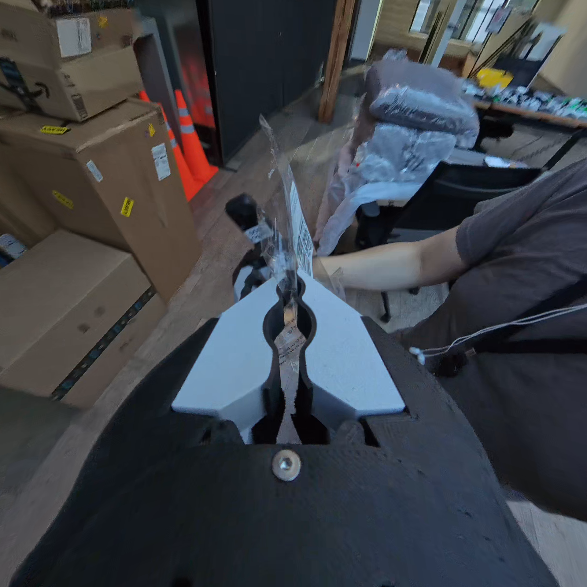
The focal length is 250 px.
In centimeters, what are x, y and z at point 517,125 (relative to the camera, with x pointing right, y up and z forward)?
(388.7, 291.1, 427.4)

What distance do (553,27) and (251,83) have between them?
5728mm

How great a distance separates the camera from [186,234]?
1.667m

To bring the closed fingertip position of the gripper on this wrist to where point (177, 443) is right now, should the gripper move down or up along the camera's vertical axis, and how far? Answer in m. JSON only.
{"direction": "down", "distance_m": 0.049}

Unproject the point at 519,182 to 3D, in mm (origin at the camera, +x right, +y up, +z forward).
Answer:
(889, 438, 969)

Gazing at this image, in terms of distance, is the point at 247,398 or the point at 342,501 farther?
the point at 247,398

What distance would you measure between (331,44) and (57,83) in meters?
3.267

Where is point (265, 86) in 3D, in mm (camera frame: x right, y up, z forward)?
(-349, 2549, 3036)

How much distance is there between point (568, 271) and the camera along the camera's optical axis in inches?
11.52

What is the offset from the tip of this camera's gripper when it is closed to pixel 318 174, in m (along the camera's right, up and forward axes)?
(0.281, 1.345, 2.658)

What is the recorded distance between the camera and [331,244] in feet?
5.100

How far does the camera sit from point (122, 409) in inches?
2.56

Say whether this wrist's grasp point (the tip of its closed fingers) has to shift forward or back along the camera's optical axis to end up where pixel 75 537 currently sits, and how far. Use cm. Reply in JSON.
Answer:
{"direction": "back", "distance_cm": 11.0}

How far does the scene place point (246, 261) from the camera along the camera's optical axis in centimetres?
38.3

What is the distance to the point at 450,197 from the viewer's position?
1.029 meters

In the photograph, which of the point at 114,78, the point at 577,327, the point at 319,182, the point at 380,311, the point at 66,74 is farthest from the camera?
the point at 319,182

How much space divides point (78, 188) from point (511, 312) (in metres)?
1.410

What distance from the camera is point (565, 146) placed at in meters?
2.762

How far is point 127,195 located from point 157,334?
837 mm

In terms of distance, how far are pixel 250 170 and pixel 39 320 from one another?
2369mm

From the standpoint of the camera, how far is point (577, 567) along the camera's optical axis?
3.655ft

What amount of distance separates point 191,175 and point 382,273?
2.592 metres

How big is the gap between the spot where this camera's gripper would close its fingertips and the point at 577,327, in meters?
0.350

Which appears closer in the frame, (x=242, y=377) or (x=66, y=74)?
(x=242, y=377)

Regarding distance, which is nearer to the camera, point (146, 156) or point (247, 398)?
point (247, 398)

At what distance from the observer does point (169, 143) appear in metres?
1.280

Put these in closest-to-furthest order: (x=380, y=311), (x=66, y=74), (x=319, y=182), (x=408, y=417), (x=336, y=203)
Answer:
(x=408, y=417), (x=66, y=74), (x=336, y=203), (x=380, y=311), (x=319, y=182)
